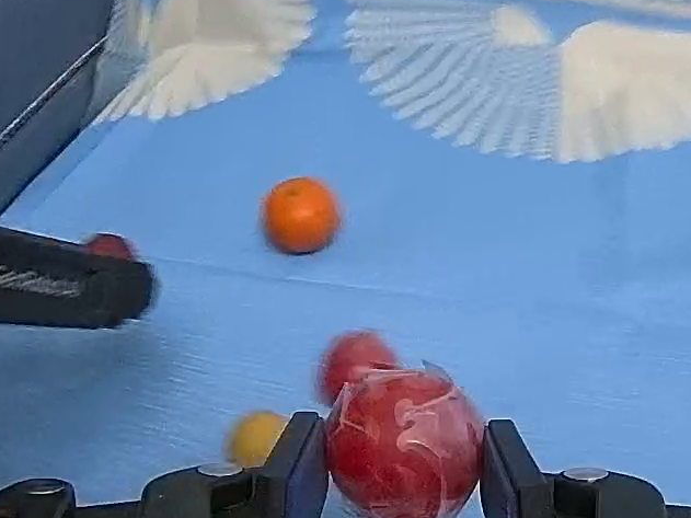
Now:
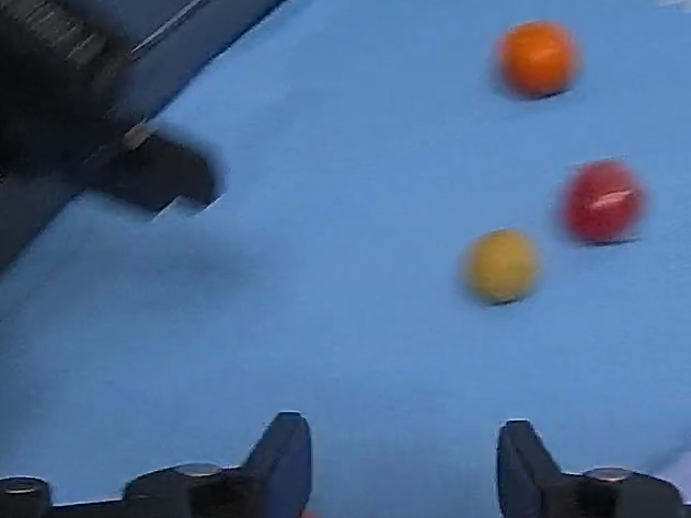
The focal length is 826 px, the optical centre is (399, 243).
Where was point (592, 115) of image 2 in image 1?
[359, 268]
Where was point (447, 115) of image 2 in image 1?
[218, 275]
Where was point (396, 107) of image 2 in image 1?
[170, 268]
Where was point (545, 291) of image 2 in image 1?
hidden
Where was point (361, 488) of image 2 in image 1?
out of view
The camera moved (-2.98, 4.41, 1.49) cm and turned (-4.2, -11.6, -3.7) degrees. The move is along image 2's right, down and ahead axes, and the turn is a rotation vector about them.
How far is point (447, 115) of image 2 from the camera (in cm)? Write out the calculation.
In image 1: (218, 275)
Lens distortion: small
With the camera's turn undone = (218, 275) rotated by (4.2, 11.6, 3.7) degrees = (388, 208)
Parallax in y = 208 − 115 = 93 px
Pixels from centre = 208 − 243 = -35 px
Depth = (focal length × move down − pixels from centre × move ahead) ÷ parallax = (826 × 4.41 − (-35) × 1.49) ÷ 93 = (3642.66 − (-52.15)) ÷ 93 = 3694.81 ÷ 93 = 39.7 cm
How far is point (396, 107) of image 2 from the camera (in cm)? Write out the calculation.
In image 1: (170, 268)
Lens distortion: small
With the camera's turn undone = (170, 268) rotated by (4.2, 11.6, 3.7) degrees = (343, 198)
Parallax in y = 198 − 107 = 91 px
Pixels from centre = 198 − 243 = -45 px
Depth = (focal length × move down − pixels from centre × move ahead) ÷ parallax = (826 × 4.41 − (-45) × 1.49) ÷ 91 = (3642.66 − (-67.05)) ÷ 91 = 3709.71 ÷ 91 = 40.8 cm
